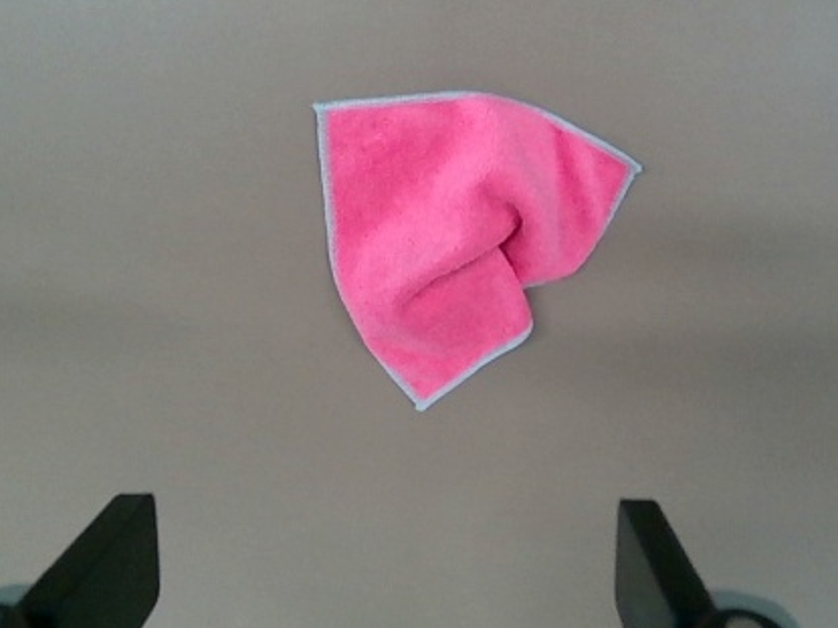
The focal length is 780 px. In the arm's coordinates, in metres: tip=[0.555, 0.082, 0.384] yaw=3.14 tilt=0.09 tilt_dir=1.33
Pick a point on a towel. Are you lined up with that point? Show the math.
Towel: pixel (467, 198)
Where the gripper would land: (437, 208)
Offset right in the picture: about 0.020 m
Offset up in the picture: about 0.007 m
Picture right, in the arm's axes = (cos(yaw), sin(yaw)) = (cos(3.14), sin(3.14)) = (-1.000, 0.002)
Picture up, in the arm's axes = (-sin(yaw), cos(yaw)) = (-0.002, -1.000)
Move = offset right * picture right + offset up * picture up = 0.020 * (-1.000, 0.002) + 0.007 * (-0.002, -1.000) = (-0.020, -0.007) m
Target = tip + move = (0.555, 0.082) + (-0.020, -0.007) = (0.535, 0.075) m
Length of the move = sqrt((-0.020)^2 + (-0.007)^2) = 0.021 m
Lined up (within 0.02 m)? 0.021 >= 0.02, so no
